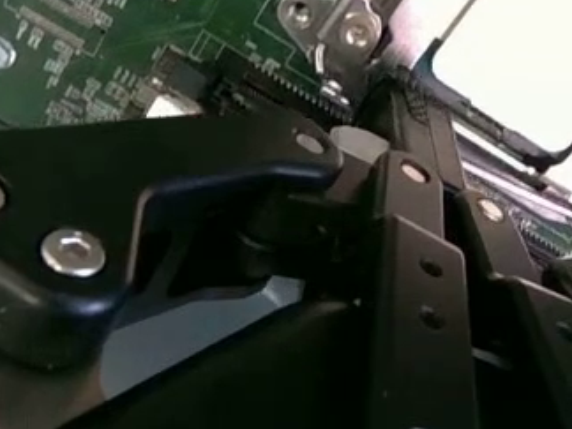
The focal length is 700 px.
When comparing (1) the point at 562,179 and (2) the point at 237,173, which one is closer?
(2) the point at 237,173

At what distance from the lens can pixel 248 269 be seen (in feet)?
0.37

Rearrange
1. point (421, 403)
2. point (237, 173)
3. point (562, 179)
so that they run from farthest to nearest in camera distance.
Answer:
point (562, 179), point (237, 173), point (421, 403)

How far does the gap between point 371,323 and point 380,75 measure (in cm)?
8.3

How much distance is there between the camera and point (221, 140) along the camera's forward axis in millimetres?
105

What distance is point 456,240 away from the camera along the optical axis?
11.8 centimetres

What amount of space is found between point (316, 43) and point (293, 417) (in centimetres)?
9.8

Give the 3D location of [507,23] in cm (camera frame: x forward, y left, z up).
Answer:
(13.9, -4.6, 4.0)

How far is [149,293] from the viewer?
100 millimetres

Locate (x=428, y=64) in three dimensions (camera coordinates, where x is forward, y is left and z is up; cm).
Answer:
(14.8, -3.1, 3.3)

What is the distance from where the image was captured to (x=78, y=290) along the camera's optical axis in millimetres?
74

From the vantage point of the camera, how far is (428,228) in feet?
0.34

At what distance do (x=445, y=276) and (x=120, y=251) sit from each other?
0.137 feet

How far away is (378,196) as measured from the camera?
0.358ft

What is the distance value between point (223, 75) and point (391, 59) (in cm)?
3.6

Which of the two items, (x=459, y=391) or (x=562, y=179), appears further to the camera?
(x=562, y=179)

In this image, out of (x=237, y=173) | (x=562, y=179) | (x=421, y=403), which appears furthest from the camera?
(x=562, y=179)

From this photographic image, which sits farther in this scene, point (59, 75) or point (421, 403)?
point (59, 75)

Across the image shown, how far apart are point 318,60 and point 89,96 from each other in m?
0.06

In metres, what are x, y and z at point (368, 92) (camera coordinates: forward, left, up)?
(0.155, -0.019, 0.027)

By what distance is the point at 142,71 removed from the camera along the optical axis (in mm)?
163

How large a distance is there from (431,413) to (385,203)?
0.04 metres

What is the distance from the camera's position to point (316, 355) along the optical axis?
8.3 cm
